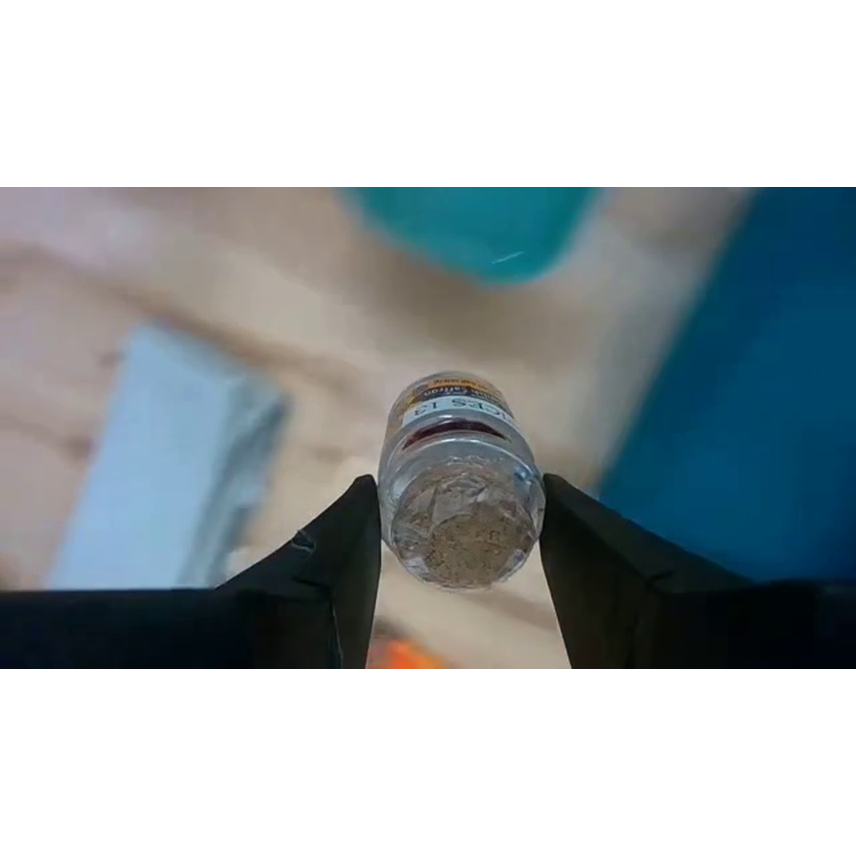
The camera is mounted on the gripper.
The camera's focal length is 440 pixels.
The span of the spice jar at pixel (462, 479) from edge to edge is 36mm.
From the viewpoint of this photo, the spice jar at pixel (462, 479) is 92mm away.
